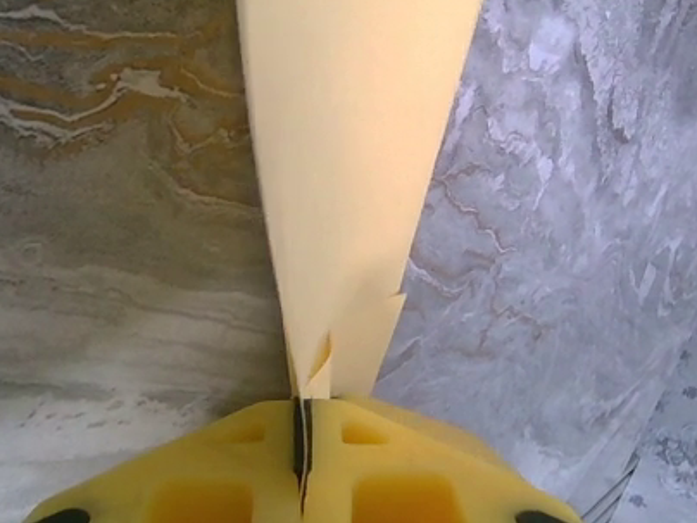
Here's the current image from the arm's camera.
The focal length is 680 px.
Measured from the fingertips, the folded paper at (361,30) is 67 millimetres away.
